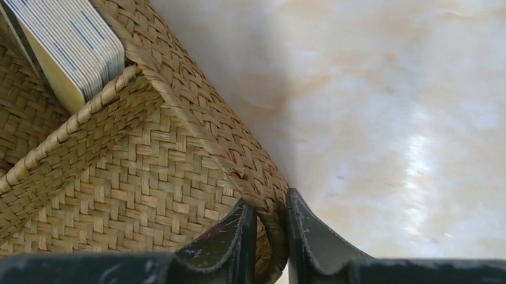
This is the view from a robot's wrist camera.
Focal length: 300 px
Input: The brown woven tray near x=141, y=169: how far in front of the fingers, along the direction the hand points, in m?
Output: Approx. 0.018 m
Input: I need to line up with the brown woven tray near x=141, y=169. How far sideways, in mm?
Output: 71 mm to the left
